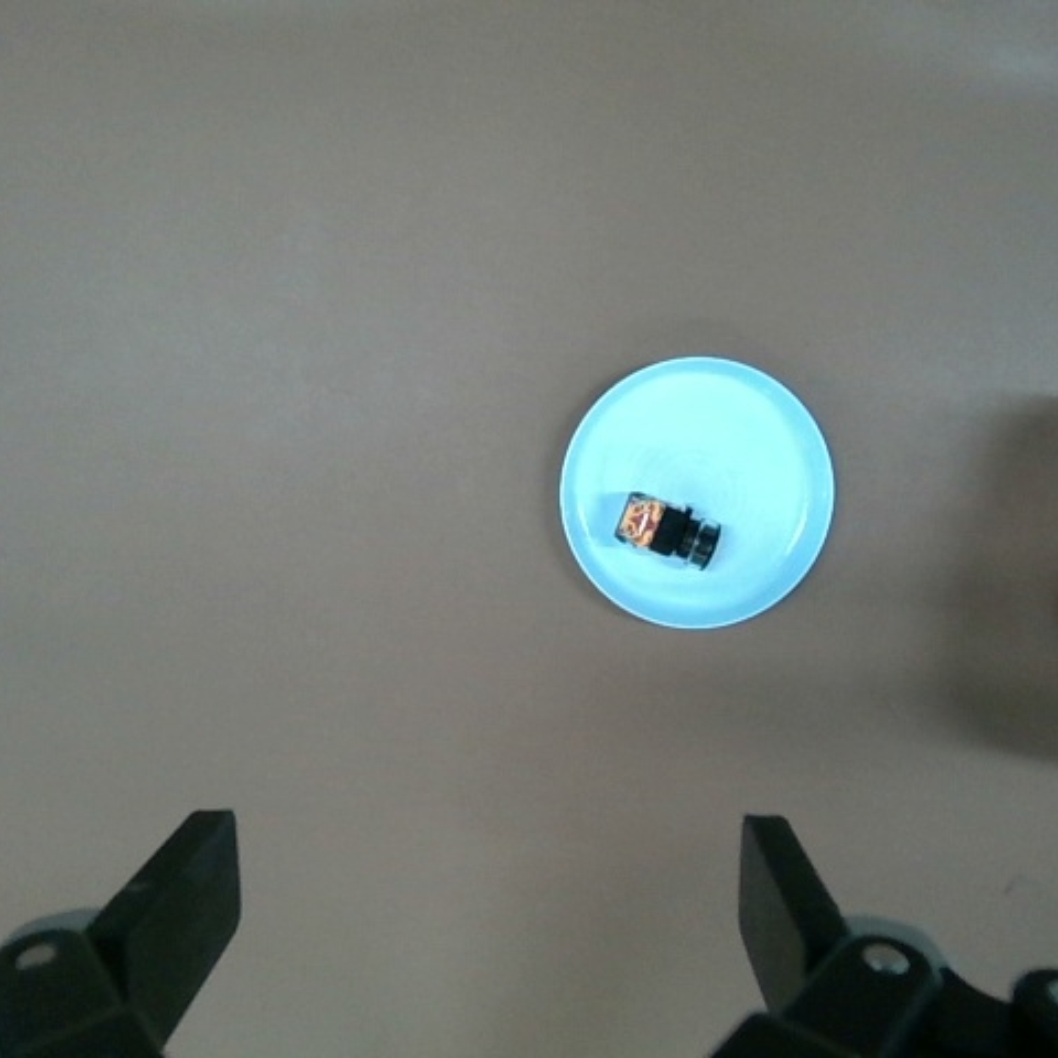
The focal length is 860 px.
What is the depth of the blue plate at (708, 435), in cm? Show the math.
True size ≈ 18.5 cm
Opposite edges: (560, 492), (832, 492)
Size in the image = 832 - 560 = 272 px
Distance = focal length * true size / size in the image = 860 * 18.5 / 272 = 58.5 cm
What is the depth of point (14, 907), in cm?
64.6
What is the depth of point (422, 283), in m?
0.592
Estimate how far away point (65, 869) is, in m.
0.641
